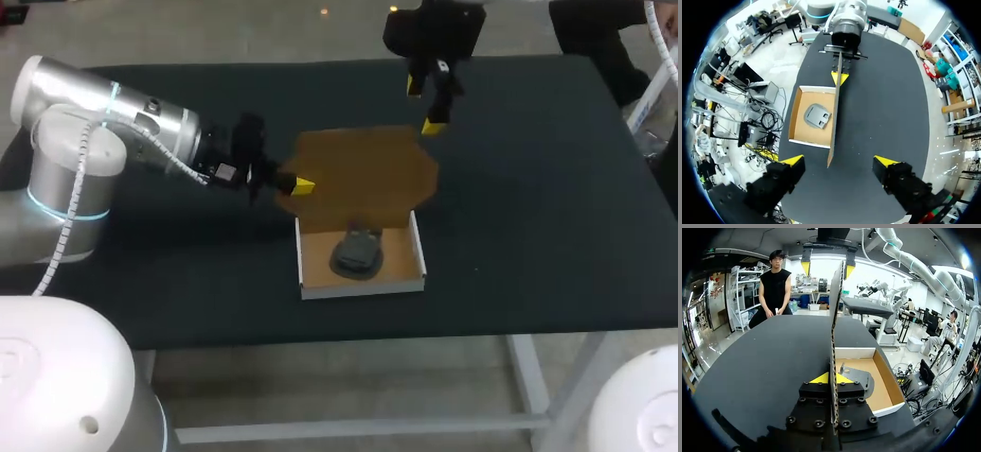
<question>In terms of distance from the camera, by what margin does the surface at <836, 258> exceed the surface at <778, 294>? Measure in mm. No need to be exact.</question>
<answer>Around 2402 mm.</answer>
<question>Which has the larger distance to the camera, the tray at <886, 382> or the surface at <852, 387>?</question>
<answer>The tray at <886, 382>.</answer>
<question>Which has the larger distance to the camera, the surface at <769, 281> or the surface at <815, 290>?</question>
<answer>The surface at <815, 290>.</answer>
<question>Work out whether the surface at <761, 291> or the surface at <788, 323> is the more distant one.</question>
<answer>The surface at <761, 291>.</answer>
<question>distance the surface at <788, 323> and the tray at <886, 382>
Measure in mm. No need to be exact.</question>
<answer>Around 537 mm.</answer>
